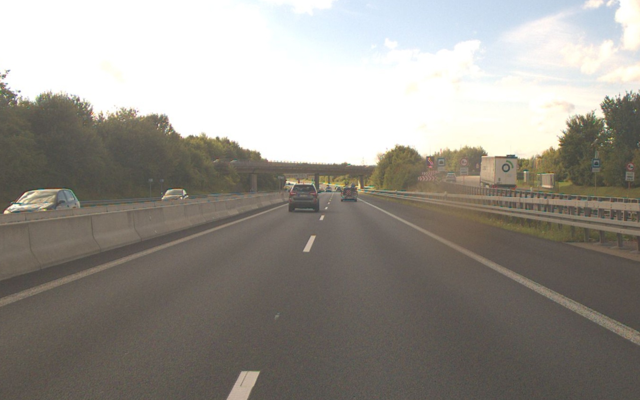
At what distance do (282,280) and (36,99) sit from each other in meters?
64.3

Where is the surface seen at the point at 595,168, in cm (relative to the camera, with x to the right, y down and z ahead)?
(2763, -302, 7475)

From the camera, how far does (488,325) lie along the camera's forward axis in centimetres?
853

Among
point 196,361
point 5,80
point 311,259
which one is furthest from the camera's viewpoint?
point 5,80

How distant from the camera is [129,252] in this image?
17868mm

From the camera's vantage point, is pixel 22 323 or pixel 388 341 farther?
pixel 22 323

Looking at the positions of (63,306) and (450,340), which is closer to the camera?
(450,340)

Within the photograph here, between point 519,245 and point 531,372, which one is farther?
point 519,245

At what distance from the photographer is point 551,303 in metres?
10.1

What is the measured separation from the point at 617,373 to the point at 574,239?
1760cm

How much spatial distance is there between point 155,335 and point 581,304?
551 centimetres

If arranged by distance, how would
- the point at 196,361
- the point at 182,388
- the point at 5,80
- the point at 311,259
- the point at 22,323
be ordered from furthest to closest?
1. the point at 5,80
2. the point at 311,259
3. the point at 22,323
4. the point at 196,361
5. the point at 182,388

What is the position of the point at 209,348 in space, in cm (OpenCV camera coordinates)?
(-105, 135, 735)

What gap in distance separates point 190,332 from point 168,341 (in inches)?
12.4

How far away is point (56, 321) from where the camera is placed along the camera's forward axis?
8.79m

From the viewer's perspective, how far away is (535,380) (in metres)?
6.14

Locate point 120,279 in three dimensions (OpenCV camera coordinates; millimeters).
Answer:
(-3243, 1229, 12688)

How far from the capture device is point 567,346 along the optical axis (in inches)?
291

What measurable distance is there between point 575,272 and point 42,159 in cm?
6029

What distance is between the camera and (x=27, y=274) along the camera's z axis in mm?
13164

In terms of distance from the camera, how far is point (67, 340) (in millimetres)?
7780

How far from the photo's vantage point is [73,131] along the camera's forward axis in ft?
232

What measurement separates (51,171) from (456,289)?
204 feet
